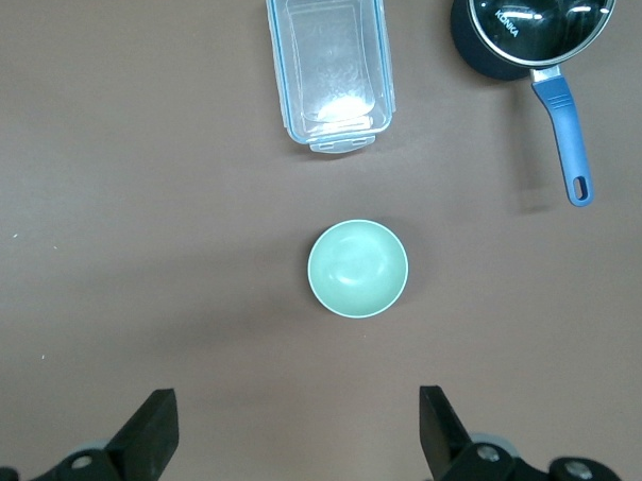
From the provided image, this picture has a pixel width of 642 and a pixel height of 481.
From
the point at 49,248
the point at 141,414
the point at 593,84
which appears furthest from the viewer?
the point at 49,248

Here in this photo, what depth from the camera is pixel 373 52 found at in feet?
1.636

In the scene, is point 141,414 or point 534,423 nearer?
point 141,414

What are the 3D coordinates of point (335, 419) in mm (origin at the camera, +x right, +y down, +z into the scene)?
(22, 277, 628)

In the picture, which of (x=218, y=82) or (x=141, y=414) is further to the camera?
(x=218, y=82)

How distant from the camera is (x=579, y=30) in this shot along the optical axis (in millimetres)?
482

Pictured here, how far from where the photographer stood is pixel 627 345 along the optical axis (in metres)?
0.609

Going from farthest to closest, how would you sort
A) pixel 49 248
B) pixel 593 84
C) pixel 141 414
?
pixel 49 248
pixel 593 84
pixel 141 414

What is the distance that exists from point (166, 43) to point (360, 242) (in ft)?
1.254

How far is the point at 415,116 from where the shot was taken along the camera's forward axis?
57.0 centimetres

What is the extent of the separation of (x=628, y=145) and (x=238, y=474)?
0.757 meters

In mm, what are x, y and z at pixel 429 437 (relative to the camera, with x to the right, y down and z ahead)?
(35, 64, 132)

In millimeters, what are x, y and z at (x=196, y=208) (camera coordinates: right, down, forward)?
(-178, -45, 588)

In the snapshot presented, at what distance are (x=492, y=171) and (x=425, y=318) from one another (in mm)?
232

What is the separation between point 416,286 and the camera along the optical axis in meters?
0.603

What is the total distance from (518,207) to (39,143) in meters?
0.683

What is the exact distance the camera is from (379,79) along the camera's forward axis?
50.0 cm

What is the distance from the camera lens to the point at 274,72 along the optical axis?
1.849 ft

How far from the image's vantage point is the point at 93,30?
0.557m

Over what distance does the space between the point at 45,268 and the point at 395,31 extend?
0.602 meters

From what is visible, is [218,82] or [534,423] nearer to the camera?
[218,82]

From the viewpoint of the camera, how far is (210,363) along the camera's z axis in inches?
24.32

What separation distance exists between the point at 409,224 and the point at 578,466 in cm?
50.9
